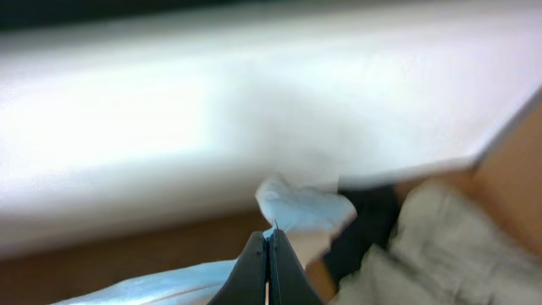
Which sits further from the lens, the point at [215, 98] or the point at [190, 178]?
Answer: the point at [190, 178]
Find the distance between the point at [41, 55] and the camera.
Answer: ~28.2 cm
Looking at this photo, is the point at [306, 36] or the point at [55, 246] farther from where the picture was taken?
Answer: the point at [55, 246]
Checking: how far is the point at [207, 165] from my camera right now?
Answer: ~44.8 cm
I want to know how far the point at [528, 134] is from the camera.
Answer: ~48.5 cm
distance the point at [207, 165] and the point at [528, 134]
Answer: ~56.6 cm
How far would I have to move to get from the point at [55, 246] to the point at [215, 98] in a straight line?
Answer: ~47.5 cm
